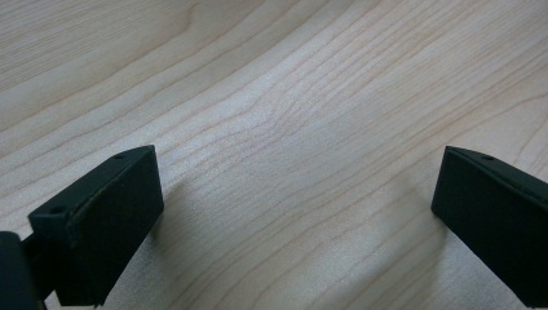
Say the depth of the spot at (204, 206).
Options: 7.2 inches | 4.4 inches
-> 4.4 inches
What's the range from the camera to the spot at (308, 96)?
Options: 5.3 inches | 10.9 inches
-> 5.3 inches
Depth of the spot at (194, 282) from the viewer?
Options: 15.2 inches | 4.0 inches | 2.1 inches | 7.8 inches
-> 4.0 inches
